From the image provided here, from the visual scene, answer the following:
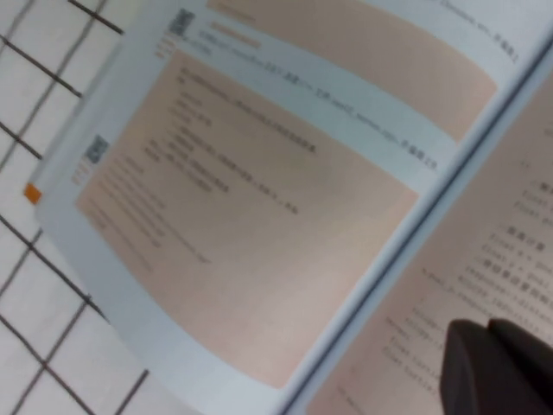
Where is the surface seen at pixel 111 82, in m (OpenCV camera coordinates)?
(-0.090, -0.074, 0.288)

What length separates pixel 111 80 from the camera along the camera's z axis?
288 mm

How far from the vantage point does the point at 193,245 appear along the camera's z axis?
0.827 feet

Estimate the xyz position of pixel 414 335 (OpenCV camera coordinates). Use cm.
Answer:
(5.3, 4.4, 20.0)

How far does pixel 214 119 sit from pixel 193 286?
8.2cm

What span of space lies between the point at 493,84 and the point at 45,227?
233 millimetres

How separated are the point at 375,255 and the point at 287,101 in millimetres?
84

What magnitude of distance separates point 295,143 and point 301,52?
45 mm

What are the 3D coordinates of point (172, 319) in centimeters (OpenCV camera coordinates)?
(-4.9, 4.8, 25.0)

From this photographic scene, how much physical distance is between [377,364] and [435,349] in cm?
2.3

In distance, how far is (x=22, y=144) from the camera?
30.3 cm

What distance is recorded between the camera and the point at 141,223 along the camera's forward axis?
10.43 inches

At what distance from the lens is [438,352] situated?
0.195m

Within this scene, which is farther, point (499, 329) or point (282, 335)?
point (282, 335)

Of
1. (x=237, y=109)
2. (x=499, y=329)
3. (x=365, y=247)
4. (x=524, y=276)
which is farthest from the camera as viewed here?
(x=237, y=109)

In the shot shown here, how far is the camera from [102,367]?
26.1cm

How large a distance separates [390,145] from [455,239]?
0.049 metres

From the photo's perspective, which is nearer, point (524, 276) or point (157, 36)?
point (524, 276)

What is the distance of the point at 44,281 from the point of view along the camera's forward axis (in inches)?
11.08

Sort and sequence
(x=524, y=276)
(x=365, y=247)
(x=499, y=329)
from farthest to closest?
(x=365, y=247) > (x=524, y=276) > (x=499, y=329)

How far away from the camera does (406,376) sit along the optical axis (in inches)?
7.80

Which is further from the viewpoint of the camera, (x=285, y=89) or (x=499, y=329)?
(x=285, y=89)

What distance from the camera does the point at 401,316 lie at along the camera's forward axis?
20.2 cm
